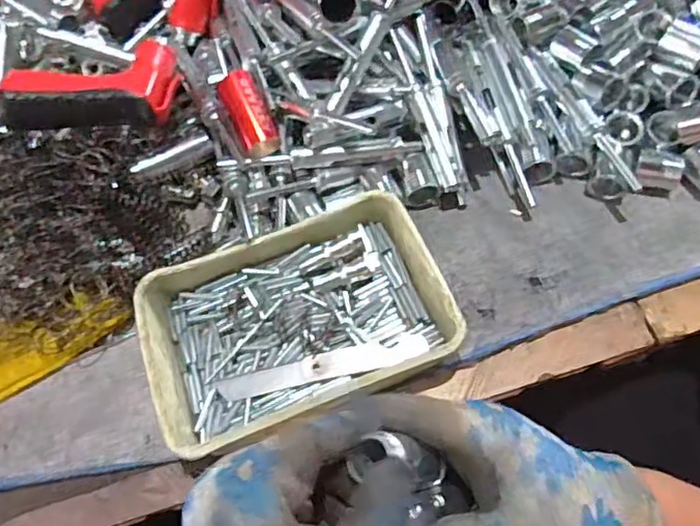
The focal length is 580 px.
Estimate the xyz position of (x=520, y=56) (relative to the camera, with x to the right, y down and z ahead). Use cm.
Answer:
(14.2, -17.2, 48.7)

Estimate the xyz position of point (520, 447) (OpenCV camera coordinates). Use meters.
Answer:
(0.080, 0.087, 0.273)

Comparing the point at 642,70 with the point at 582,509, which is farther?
the point at 642,70

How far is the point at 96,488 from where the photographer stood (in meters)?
0.386

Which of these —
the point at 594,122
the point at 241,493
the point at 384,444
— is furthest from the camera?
the point at 594,122

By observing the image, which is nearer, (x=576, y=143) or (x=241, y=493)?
(x=241, y=493)

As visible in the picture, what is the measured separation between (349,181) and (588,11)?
9.91 inches

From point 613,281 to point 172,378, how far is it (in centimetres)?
32.3

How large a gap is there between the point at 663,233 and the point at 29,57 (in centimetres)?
53.5

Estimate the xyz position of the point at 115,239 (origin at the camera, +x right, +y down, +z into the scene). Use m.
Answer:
(-0.183, -0.018, 0.457)

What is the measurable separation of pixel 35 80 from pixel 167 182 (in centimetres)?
11.5

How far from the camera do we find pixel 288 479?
0.226 m

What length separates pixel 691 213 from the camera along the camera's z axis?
0.457m

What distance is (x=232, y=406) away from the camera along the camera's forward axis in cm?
39.7

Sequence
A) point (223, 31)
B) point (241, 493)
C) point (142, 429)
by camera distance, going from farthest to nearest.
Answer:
point (223, 31) → point (142, 429) → point (241, 493)

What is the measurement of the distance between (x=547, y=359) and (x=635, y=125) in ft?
0.666

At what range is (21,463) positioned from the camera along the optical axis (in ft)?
1.301

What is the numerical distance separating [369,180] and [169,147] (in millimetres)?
165

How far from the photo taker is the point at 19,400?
1.376 feet

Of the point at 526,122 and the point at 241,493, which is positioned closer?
the point at 241,493

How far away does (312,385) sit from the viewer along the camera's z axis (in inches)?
15.72

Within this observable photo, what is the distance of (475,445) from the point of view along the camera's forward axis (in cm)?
27.5

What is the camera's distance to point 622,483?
0.944 feet
